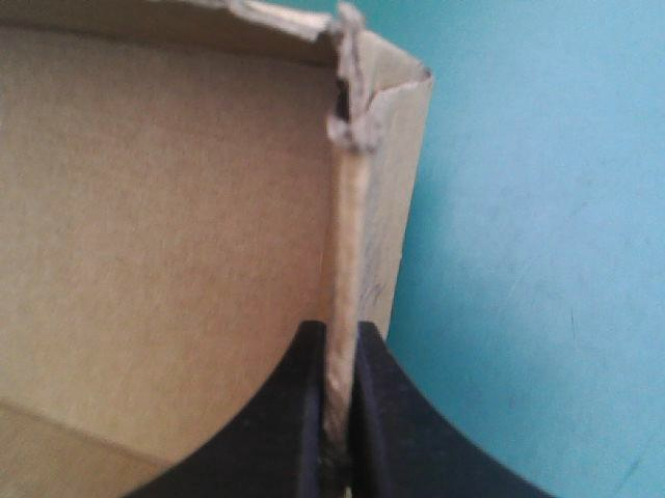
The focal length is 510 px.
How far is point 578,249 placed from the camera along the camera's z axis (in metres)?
0.210

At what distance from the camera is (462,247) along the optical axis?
0.219 m

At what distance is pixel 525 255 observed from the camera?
21.4 centimetres

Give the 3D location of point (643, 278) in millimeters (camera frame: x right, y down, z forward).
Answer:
(122, 21, 203)

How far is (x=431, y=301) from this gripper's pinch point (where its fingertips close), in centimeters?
10.5

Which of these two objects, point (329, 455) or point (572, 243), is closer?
point (329, 455)

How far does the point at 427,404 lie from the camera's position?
85 millimetres

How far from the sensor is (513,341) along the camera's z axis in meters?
0.210

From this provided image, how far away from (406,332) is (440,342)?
0.047 feet

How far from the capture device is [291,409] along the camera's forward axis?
3.20 inches

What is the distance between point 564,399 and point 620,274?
0.054 metres

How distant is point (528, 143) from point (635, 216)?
5.0 cm

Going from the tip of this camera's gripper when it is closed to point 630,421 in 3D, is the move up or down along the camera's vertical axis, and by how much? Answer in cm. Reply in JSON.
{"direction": "down", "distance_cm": 4.3}

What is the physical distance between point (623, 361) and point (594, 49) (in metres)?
0.129

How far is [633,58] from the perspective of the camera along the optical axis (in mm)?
215

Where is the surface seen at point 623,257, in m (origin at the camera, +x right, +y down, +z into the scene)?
(0.116, 0.013, 0.206)

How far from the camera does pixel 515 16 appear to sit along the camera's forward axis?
0.746ft

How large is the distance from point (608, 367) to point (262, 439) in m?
0.176

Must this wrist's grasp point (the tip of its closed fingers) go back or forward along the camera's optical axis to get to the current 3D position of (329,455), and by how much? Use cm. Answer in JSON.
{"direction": "back", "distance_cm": 3.0}

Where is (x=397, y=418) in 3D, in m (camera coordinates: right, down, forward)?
(0.010, 0.030, 0.079)

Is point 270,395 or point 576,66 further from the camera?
point 576,66

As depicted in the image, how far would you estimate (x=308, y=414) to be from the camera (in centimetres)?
8.0

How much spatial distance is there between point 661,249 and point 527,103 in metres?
0.079

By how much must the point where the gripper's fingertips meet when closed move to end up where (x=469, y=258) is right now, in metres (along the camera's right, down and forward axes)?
(0.057, -0.018, 0.096)

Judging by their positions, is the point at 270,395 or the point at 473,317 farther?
the point at 473,317
